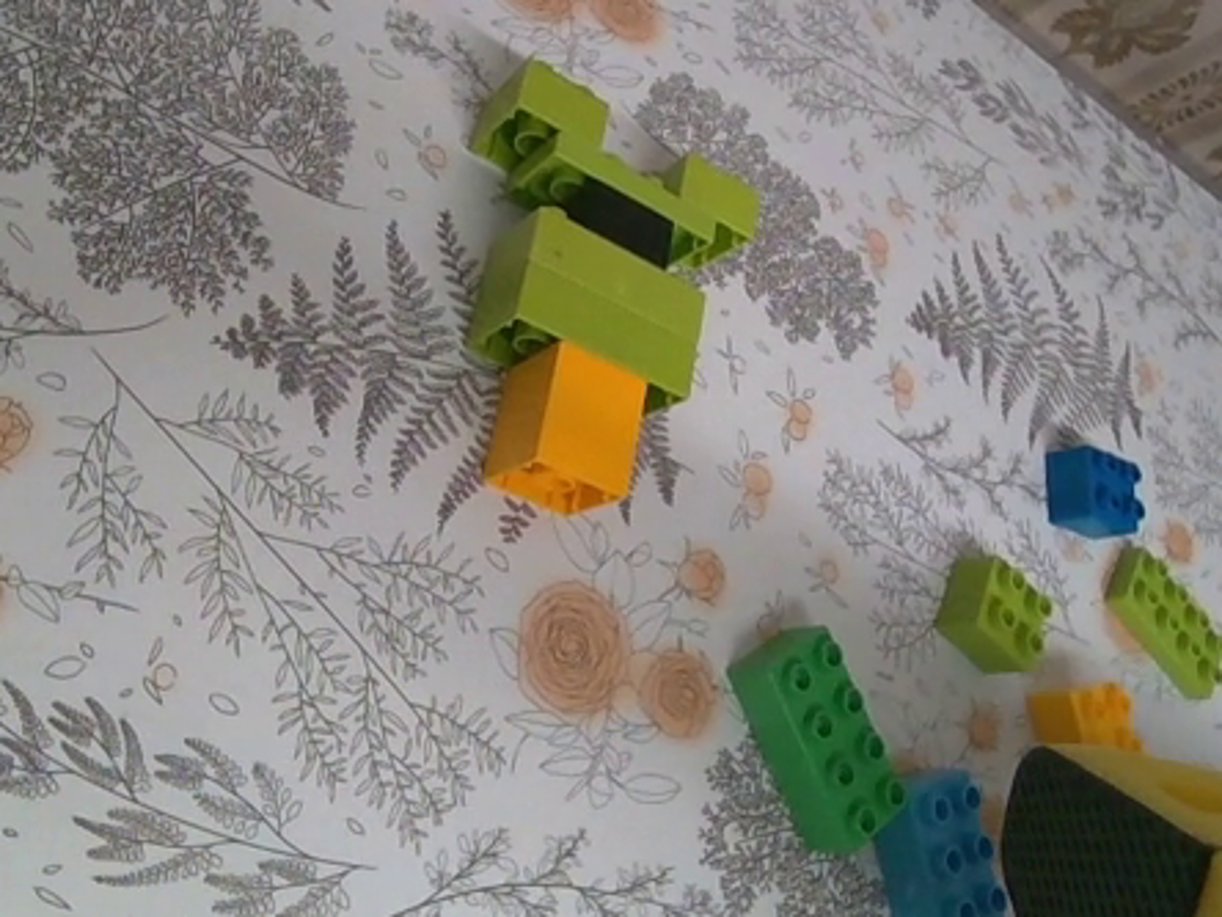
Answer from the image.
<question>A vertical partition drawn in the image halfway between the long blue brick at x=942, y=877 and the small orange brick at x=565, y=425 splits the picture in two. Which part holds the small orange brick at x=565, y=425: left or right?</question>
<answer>left</answer>
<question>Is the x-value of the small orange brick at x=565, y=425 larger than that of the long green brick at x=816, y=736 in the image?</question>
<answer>no</answer>
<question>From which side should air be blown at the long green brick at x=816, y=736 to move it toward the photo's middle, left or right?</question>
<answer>right</answer>
